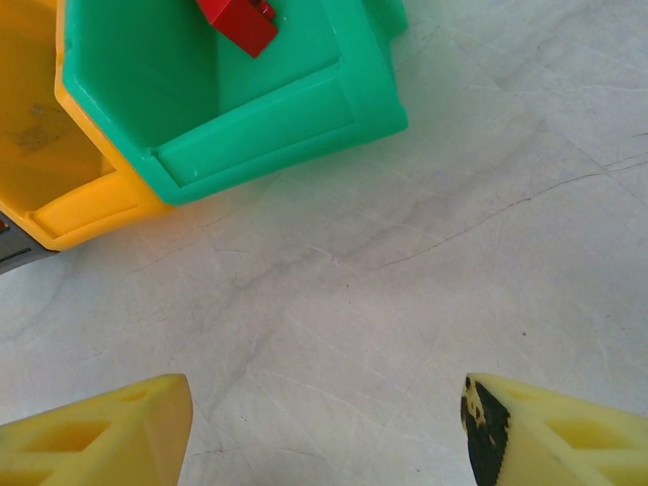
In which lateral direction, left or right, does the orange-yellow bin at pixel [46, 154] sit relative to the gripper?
Left
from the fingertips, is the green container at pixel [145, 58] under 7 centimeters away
No
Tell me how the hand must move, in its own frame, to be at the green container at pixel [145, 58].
8.2 centimeters to the left, then 6.9 centimeters up, then 13.3 centimeters forward
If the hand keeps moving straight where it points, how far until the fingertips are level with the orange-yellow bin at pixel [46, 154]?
~18.5 centimeters
